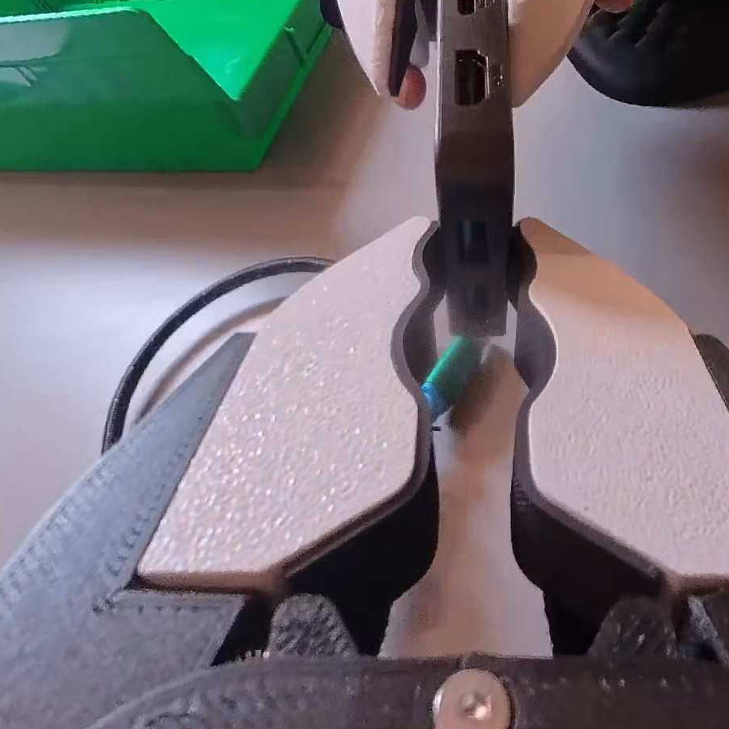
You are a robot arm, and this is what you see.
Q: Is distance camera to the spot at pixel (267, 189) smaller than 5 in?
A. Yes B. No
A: B
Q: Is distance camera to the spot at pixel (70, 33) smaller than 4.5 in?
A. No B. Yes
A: A
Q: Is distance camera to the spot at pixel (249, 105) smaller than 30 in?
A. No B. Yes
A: B
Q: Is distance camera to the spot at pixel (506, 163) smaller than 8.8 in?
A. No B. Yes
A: B
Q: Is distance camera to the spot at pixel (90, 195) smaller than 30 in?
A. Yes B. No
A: A
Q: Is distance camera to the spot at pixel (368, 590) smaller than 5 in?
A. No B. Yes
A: B
